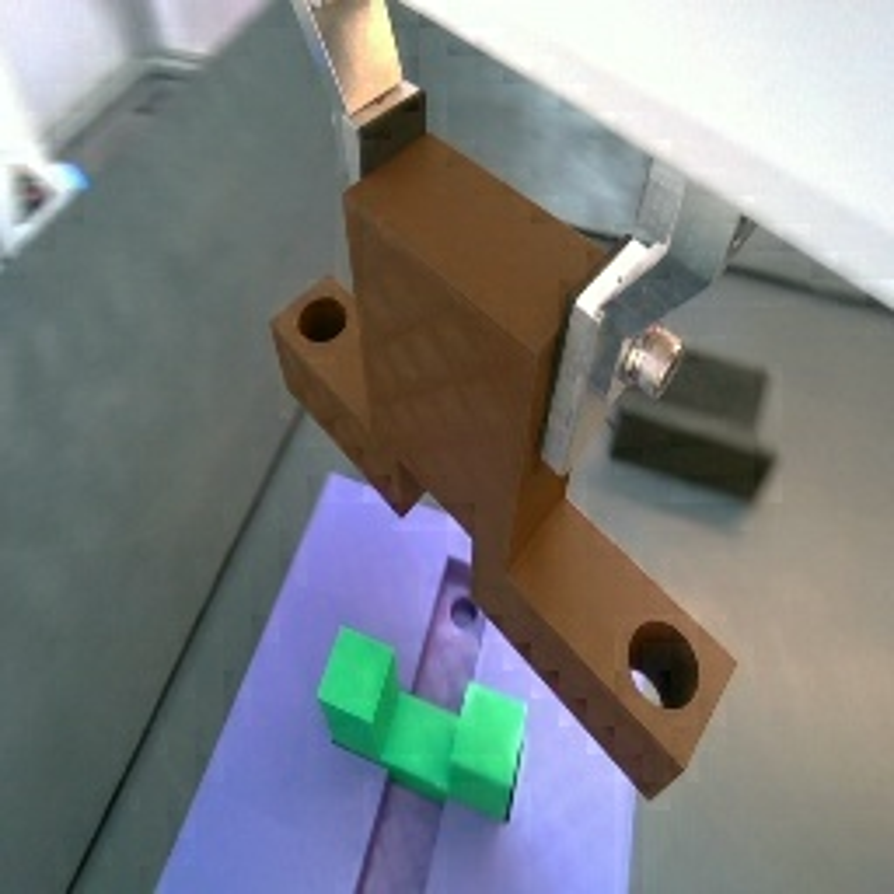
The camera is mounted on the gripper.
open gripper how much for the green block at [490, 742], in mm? about 29 mm
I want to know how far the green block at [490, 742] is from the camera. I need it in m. about 0.260 m
